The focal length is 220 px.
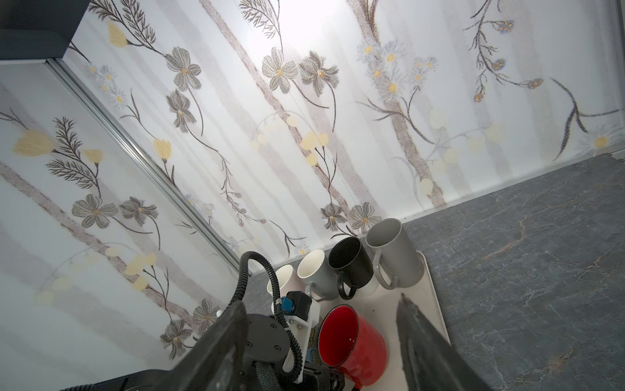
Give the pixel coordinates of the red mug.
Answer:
[352,341]

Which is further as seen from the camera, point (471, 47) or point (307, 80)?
point (307, 80)

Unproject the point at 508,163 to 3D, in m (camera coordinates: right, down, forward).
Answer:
(0.445, -0.058, 0.512)

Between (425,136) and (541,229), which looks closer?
(541,229)

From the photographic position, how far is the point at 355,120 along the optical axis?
0.586 metres

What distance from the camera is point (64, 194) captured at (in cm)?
60.6

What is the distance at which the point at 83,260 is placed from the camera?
596mm

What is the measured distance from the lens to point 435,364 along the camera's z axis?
0.234 feet

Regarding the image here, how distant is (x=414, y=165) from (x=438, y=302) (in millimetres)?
315

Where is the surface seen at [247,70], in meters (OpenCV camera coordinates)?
(-0.196, -0.311, 0.612)

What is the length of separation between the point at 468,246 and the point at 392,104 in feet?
1.124

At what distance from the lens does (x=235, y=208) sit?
0.846m

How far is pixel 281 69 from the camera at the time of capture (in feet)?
1.930

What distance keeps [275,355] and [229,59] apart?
0.664 meters

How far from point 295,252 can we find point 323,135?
0.444 metres

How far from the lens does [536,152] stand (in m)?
0.487

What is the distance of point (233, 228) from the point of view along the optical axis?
895 millimetres

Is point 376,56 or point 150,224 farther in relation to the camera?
point 150,224
